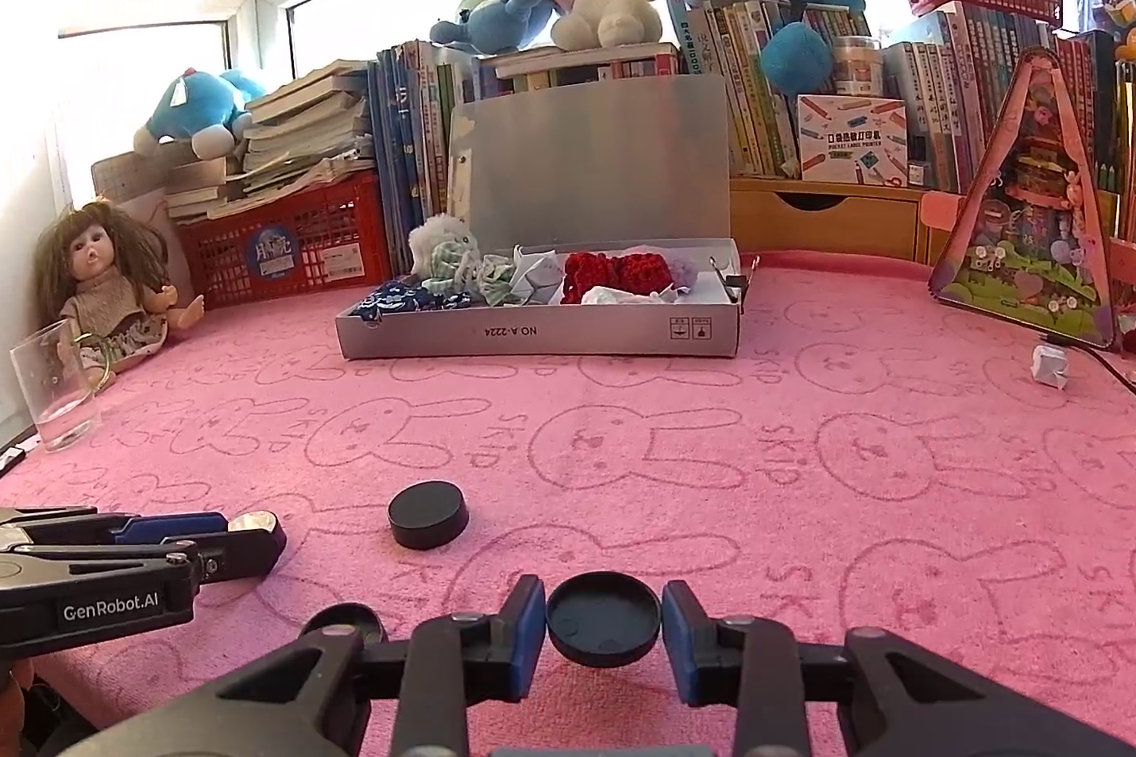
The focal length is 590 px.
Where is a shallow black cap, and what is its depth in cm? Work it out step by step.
Pixel: (604, 617)
Edge pixels: (604, 571), (604, 667)
Size in the image = 667 - 571 = 96 px
True size ≈ 2.6 cm
Depth = focal length * true size / size in the image = 590 * 2.6 / 96 = 16.0 cm
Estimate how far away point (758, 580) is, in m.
0.200
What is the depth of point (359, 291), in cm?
65.2
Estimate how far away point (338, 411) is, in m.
0.349
